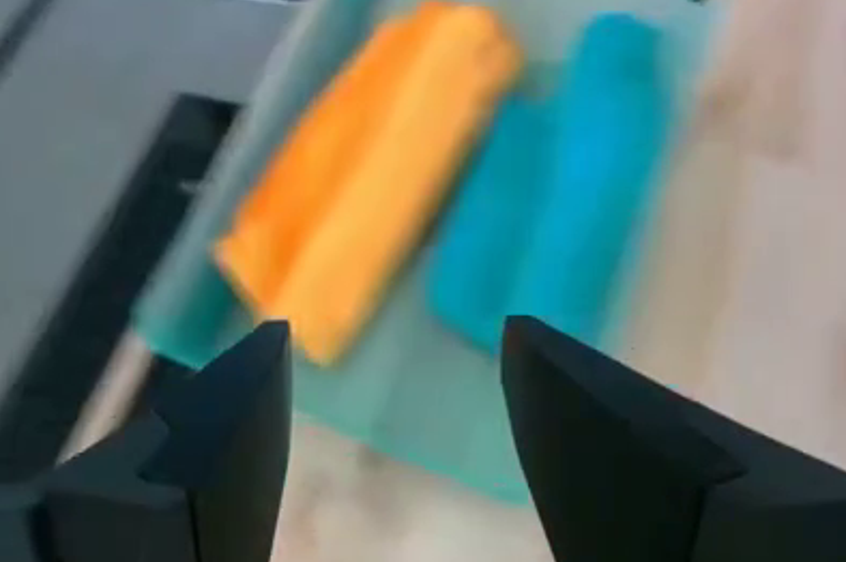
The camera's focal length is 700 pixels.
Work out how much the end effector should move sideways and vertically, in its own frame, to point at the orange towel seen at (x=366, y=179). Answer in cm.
0.7 to the right, 3.4 down

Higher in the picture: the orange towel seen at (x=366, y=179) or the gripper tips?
the orange towel seen at (x=366, y=179)

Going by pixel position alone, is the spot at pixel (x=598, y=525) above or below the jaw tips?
below

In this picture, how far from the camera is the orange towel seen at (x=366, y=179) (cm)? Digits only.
32.5

